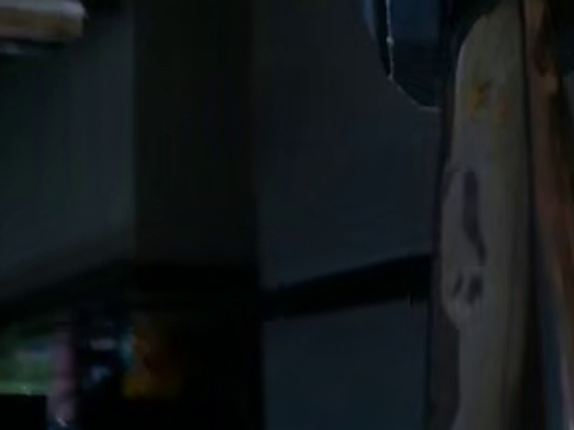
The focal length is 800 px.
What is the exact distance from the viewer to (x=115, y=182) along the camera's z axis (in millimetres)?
893

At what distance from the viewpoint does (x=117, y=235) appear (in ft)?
2.912

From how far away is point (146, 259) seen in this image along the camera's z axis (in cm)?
87.0

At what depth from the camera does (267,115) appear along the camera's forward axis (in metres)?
0.884

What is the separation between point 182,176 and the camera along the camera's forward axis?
2.928 ft

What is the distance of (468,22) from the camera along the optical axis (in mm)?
72

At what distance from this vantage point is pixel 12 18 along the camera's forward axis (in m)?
1.000

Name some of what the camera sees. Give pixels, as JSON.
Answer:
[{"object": "metal broom pole", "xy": [519, 271]}]
